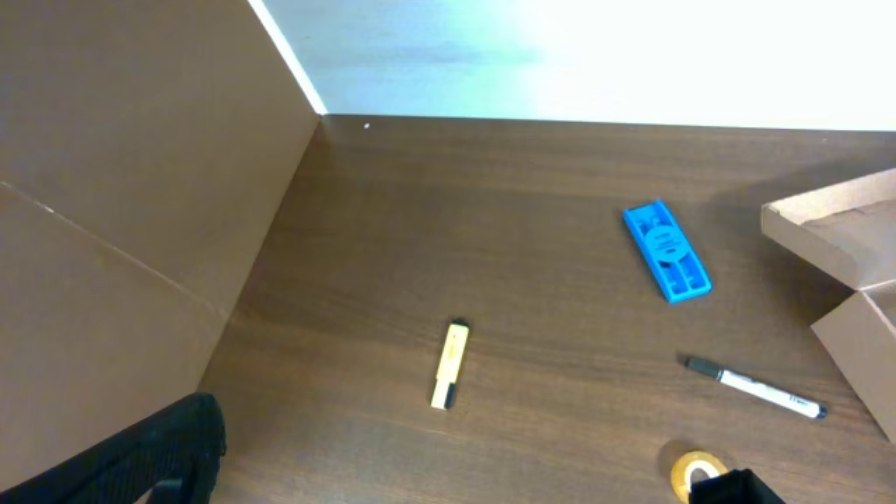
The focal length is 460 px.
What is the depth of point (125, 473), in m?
0.068
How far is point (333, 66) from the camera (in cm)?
78.1
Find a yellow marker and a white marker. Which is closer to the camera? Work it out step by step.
Yellow marker: at (458, 329), depth ≈ 61.1 cm
White marker: at (735, 380), depth ≈ 51.9 cm
Compare the depths: 51.9 < 61.1
Answer: white marker
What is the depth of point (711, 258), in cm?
60.1
